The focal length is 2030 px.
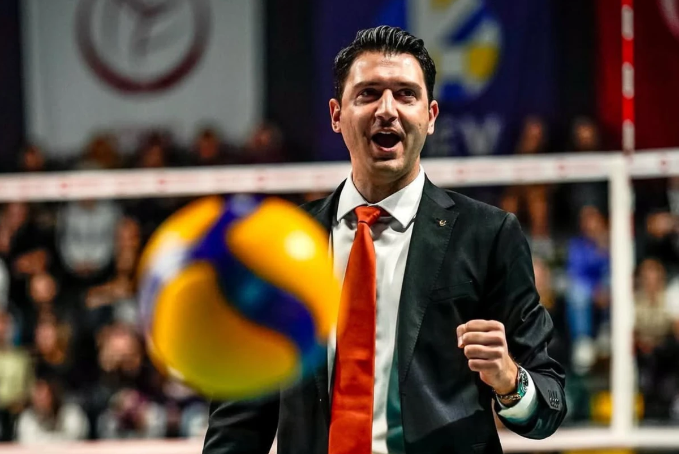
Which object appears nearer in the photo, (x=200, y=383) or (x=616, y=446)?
(x=200, y=383)

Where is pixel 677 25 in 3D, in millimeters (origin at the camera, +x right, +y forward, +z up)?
(1487, 8948, 885)

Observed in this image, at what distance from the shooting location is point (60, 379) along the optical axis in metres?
11.0

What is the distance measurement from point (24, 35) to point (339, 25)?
10.0 feet

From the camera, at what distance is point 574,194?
1215cm

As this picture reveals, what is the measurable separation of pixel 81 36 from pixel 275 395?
549 inches

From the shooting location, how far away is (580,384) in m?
10.5

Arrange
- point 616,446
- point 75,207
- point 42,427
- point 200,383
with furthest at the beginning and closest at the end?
point 75,207 > point 42,427 > point 616,446 > point 200,383

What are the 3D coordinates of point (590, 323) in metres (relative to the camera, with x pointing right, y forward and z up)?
(1.38, 11.15, -0.53)

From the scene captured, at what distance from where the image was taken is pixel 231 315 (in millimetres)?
3677

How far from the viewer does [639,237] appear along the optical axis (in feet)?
42.2

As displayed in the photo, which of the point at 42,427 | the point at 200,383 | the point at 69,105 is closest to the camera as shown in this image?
the point at 200,383

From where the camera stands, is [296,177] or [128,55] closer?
[296,177]

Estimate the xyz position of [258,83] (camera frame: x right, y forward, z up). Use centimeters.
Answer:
(-70, 1767, 125)

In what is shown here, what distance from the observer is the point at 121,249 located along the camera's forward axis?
1199 centimetres

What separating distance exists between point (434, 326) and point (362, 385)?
19 cm

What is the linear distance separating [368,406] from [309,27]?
1401 centimetres

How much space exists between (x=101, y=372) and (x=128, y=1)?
7527 millimetres

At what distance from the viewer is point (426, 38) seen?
16453mm

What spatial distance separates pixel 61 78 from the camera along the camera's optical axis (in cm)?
1772

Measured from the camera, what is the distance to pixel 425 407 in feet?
12.4

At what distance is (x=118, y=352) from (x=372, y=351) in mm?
7102

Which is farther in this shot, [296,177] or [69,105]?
[69,105]
